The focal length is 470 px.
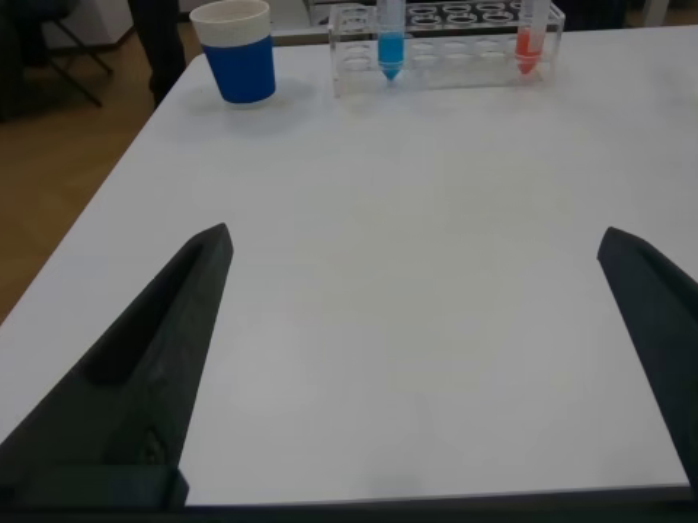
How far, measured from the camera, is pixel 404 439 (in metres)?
0.23

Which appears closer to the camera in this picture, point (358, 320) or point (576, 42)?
point (358, 320)

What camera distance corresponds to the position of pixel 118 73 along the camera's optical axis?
2.57 meters

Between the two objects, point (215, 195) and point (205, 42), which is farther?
point (205, 42)

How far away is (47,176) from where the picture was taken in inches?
72.69

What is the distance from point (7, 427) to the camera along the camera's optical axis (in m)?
0.26

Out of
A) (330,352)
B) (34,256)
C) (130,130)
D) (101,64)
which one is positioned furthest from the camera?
(101,64)

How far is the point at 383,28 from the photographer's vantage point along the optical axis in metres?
0.47

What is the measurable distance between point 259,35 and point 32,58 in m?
2.53

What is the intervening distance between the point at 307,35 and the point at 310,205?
72.34 inches

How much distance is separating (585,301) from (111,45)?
3.29 m

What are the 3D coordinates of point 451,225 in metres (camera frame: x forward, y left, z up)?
(0.343, -0.076, 0.026)

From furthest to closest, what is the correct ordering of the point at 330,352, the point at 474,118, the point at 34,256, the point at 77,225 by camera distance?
1. the point at 34,256
2. the point at 474,118
3. the point at 77,225
4. the point at 330,352

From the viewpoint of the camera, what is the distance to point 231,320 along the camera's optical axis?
0.30m

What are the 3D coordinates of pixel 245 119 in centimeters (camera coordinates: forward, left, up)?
(49.0, 10.6, 14.6)

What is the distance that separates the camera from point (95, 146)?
78.51 inches

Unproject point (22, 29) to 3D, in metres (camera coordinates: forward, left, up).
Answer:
(2.245, 1.503, 1.072)

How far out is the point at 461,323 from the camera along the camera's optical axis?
278mm

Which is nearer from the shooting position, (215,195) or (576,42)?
(215,195)

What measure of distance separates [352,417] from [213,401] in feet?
0.25

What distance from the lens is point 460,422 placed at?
233 millimetres

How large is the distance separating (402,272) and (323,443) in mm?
125

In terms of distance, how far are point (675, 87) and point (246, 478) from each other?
0.55 meters
